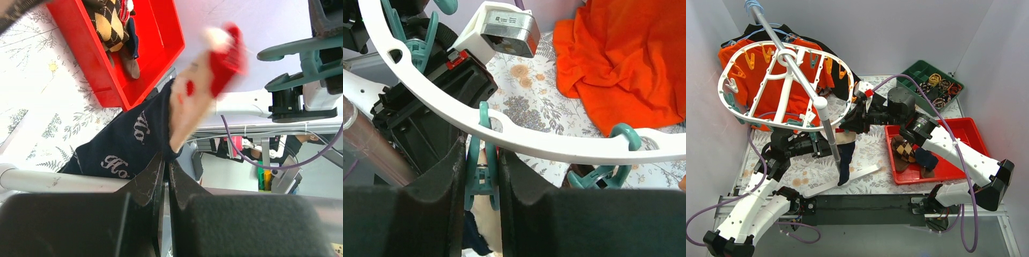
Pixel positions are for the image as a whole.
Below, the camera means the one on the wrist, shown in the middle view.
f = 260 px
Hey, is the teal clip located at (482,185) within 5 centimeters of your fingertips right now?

yes

